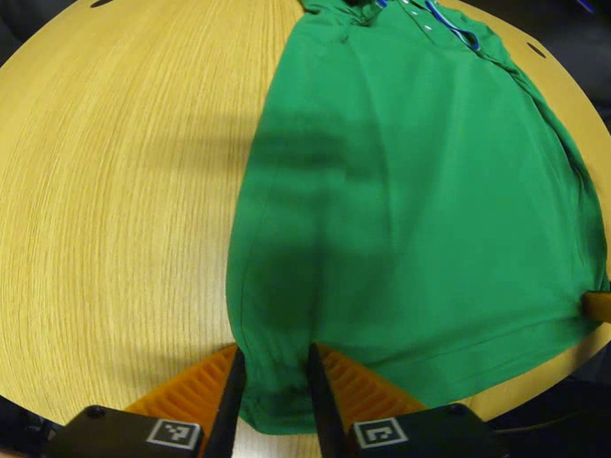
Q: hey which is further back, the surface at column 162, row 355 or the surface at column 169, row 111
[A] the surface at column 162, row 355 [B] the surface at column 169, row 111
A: B
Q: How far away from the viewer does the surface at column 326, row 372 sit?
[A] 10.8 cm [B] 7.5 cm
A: A
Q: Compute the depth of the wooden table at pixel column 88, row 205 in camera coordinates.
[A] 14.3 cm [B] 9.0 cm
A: A
